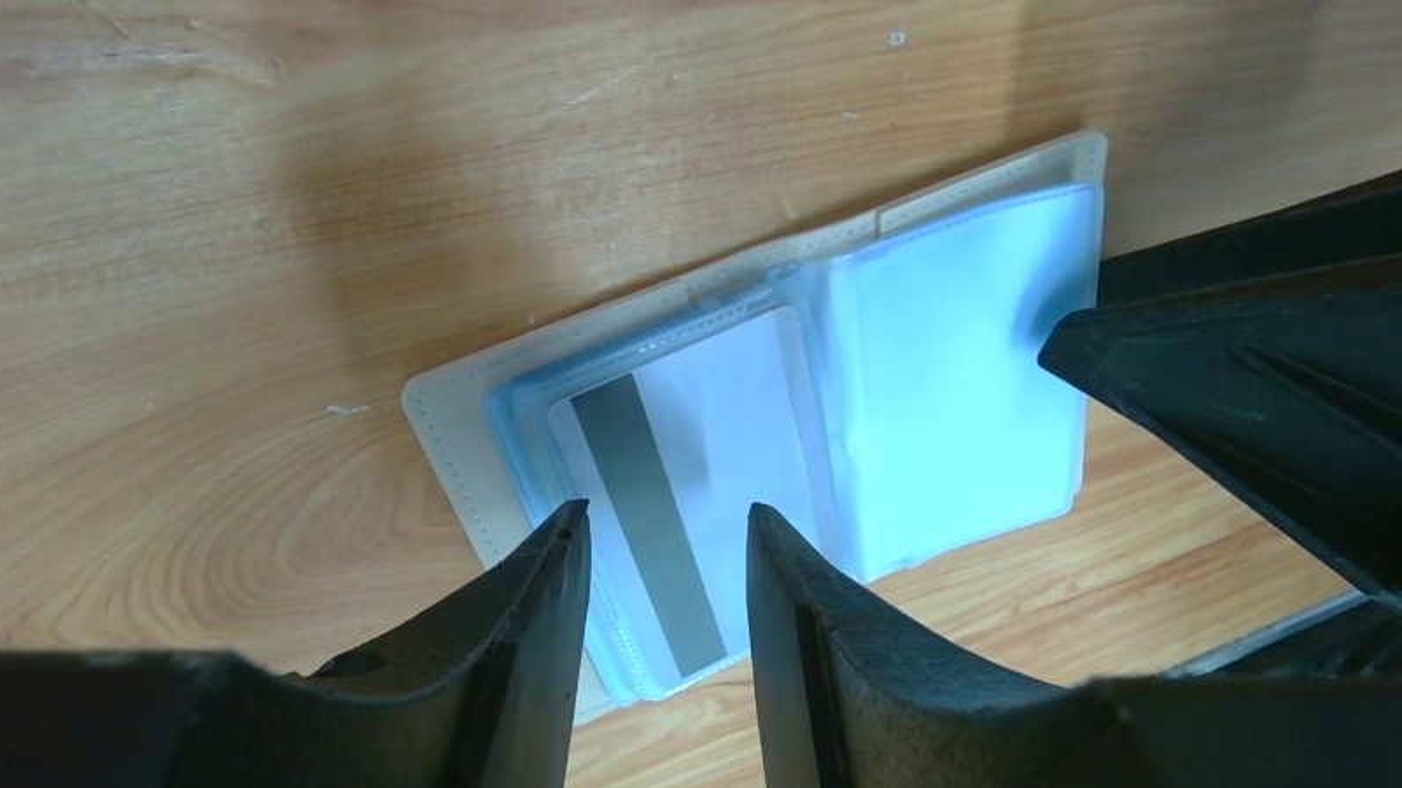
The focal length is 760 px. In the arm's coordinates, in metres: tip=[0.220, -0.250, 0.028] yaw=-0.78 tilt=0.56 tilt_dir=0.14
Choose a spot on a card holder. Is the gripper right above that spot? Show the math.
Card holder: pixel (811, 380)
Going straight down, the gripper lands at: (638, 475)
Error right in the image: about 0.041 m
Error up in the image: about 0.017 m
Image right, in the arm's axes = (cos(yaw), sin(yaw)) = (cos(-0.78), sin(-0.78)) = (0.711, -0.703)
Image up, in the arm's axes = (-sin(yaw), cos(yaw)) = (0.703, 0.711)
Move = error right * image right + error up * image up = 0.041 * (0.711, -0.703) + 0.017 * (0.703, 0.711) = (0.041, -0.017) m
Goal = tip + move = (0.220, -0.250) + (0.041, -0.017) = (0.261, -0.267) m
Distance to move = sqrt(0.041^2 + (-0.017)^2) = 0.044 m
Lined up (within 0.02 m)? 0.044 >= 0.02, so no
